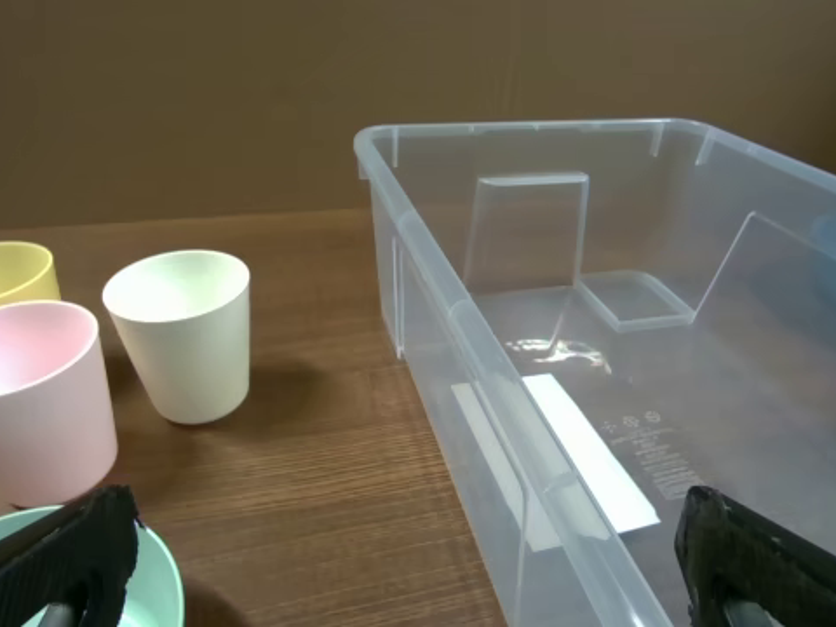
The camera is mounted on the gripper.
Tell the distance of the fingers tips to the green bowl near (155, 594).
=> 17.9 cm.
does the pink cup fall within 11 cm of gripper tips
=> No.
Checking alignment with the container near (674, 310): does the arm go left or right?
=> Right.
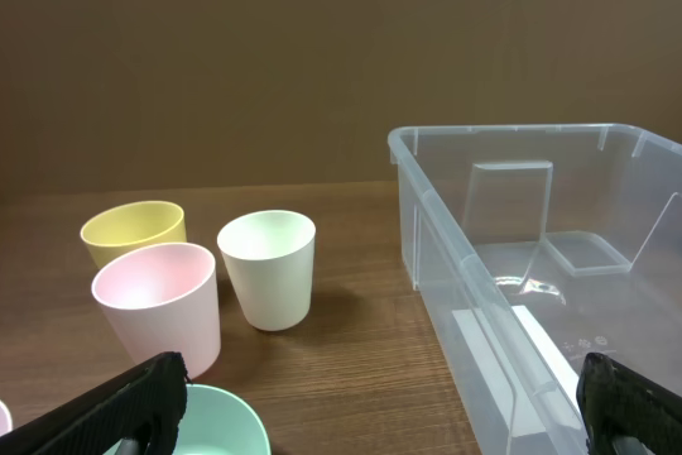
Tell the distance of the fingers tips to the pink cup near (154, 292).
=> 27.2 cm.
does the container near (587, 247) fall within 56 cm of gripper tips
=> Yes.
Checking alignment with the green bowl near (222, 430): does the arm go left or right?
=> Left.
